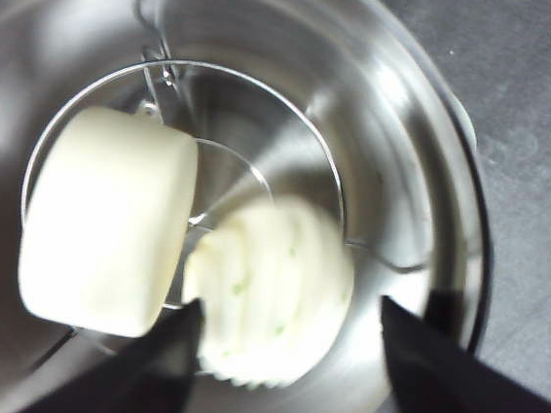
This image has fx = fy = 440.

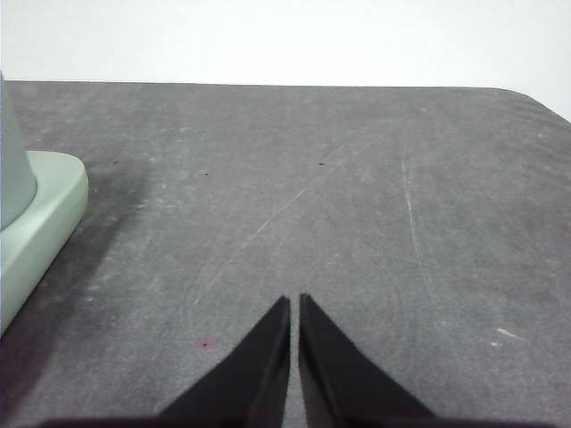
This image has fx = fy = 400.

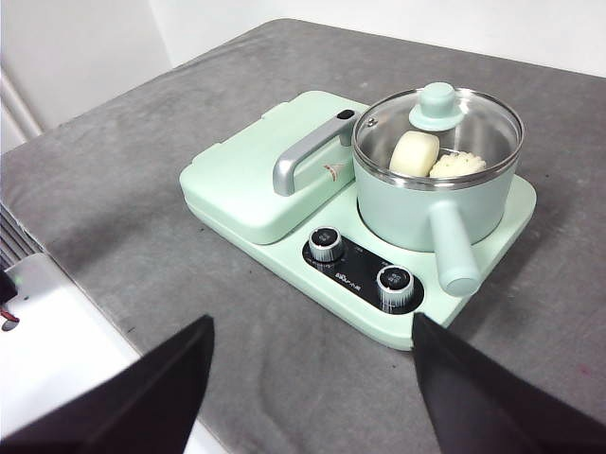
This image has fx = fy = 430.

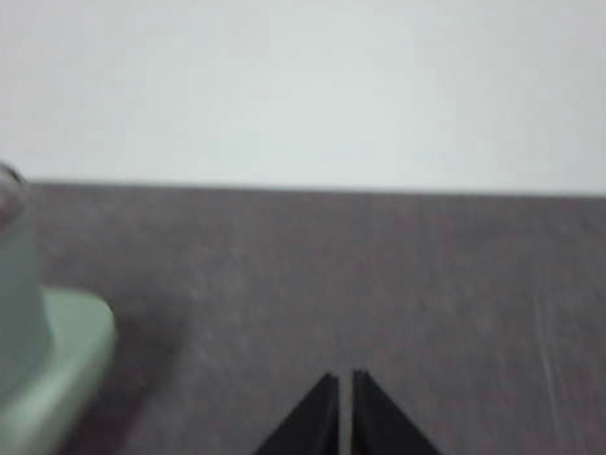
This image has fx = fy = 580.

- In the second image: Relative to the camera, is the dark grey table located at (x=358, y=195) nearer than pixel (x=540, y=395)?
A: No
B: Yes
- A
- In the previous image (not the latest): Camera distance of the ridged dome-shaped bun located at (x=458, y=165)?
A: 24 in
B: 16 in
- B
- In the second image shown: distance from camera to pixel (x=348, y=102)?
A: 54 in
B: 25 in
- B
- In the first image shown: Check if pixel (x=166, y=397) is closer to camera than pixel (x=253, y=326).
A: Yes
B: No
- A
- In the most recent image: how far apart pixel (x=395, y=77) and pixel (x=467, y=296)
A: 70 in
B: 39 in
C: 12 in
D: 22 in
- C
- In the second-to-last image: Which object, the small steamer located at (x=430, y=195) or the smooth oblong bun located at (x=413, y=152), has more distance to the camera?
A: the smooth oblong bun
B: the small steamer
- A
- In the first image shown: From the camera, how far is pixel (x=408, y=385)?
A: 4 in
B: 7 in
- A
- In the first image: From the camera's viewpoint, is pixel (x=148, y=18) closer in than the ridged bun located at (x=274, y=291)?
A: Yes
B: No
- B
